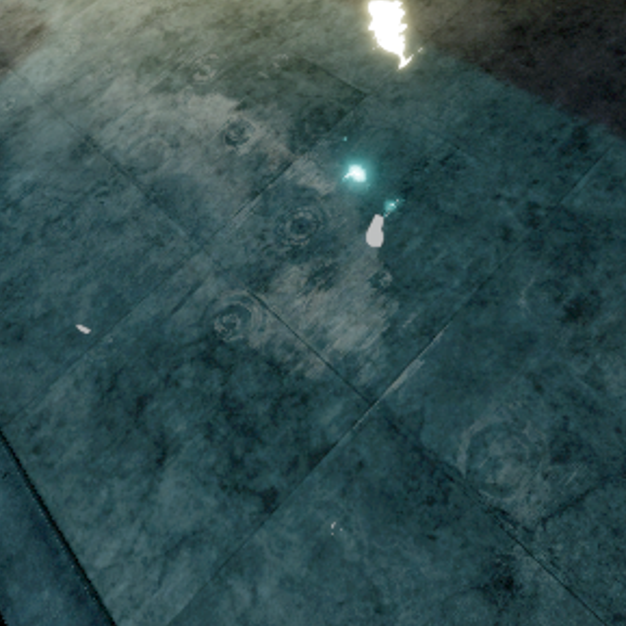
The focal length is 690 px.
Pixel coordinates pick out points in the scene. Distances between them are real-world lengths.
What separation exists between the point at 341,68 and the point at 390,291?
5.00 feet

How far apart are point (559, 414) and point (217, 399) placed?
1.43 meters

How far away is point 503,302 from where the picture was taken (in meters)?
2.99

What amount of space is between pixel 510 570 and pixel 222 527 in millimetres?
1099

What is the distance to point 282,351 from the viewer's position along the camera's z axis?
318 centimetres

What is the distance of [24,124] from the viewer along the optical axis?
14.5ft

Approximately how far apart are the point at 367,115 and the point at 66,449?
221 cm

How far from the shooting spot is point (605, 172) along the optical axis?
10.2 ft

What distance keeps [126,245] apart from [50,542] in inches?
56.8

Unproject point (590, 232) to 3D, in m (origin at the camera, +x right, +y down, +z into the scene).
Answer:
(1.22, -0.37, 3.01)

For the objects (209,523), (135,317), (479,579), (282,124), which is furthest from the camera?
(282,124)

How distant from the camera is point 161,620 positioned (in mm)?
2837

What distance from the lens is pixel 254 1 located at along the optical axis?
439 centimetres

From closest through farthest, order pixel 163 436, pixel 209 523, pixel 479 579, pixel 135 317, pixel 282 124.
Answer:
pixel 479 579
pixel 209 523
pixel 163 436
pixel 135 317
pixel 282 124

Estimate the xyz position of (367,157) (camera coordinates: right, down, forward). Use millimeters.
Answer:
(284, -830, 3537)

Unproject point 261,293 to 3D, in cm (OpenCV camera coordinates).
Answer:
(-25, -12, 335)

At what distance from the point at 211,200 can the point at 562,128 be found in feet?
6.06

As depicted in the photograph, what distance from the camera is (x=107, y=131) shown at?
418 centimetres

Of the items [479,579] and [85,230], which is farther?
[85,230]

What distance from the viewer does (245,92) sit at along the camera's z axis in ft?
13.2

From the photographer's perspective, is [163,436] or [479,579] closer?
[479,579]

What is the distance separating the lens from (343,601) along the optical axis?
2.68 m

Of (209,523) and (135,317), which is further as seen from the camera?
(135,317)
